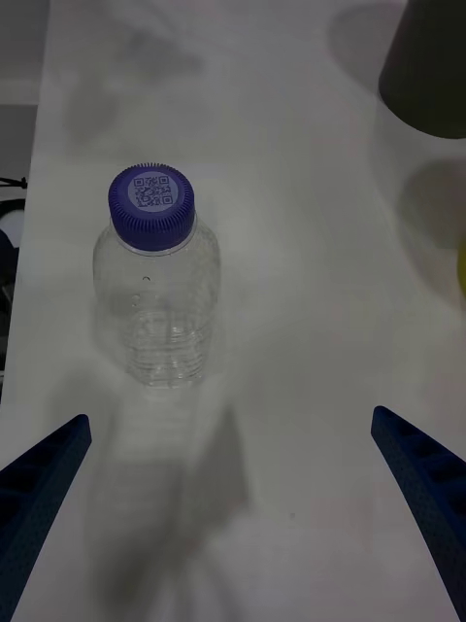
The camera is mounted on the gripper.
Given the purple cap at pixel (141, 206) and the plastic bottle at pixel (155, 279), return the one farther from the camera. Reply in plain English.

Of the purple cap at pixel (141, 206) and the plastic bottle at pixel (155, 279), the one sitting further away is the plastic bottle.

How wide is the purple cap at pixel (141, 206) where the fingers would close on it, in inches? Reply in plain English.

Edge to edge, the purple cap at pixel (141, 206) spans 1.2 in.

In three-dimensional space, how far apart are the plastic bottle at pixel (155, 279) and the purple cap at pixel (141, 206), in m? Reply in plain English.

The distance separating the plastic bottle at pixel (155, 279) and the purple cap at pixel (141, 206) is roughly 0.033 m.

